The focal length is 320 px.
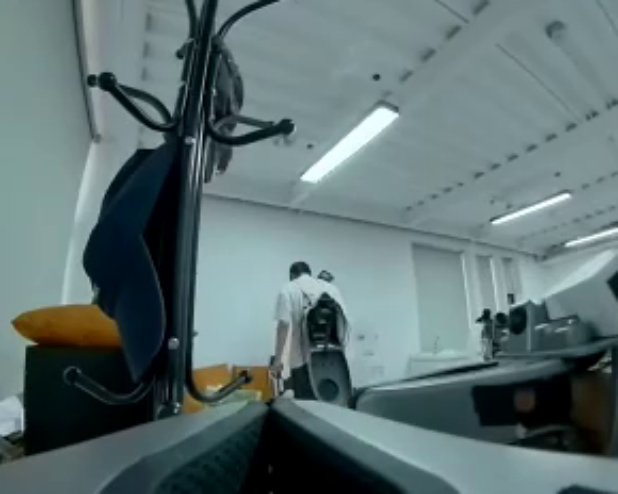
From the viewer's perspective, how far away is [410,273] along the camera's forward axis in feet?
15.386

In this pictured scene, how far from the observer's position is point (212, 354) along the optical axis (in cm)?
306.0

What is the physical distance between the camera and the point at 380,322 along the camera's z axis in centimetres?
415.3

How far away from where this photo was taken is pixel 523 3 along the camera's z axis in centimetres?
142.0

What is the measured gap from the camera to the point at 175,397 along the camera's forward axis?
0.293m

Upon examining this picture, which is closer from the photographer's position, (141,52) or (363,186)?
(141,52)

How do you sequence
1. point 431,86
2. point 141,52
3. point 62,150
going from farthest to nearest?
point 431,86, point 141,52, point 62,150

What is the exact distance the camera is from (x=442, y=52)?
6.383ft

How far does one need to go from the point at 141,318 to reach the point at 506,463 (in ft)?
0.998

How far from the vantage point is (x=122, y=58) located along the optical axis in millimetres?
1651

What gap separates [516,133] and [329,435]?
3.624 meters

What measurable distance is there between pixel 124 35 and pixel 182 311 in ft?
6.562

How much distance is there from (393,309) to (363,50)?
10.786 ft

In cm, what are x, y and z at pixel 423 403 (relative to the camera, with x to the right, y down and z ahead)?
(5.1, 6.8, 13.1)

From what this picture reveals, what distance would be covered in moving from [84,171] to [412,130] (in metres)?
2.806

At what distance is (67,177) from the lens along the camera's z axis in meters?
1.608

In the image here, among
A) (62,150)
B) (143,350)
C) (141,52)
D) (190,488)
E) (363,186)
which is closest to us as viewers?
(190,488)

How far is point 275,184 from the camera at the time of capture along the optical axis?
3753mm

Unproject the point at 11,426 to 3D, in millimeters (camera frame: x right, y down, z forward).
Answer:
(-1373, 864, 1010)

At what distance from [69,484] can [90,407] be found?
0.913 metres

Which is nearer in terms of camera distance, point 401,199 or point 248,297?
point 248,297

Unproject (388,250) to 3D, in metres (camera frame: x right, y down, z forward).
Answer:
(1.149, 0.043, 4.604)
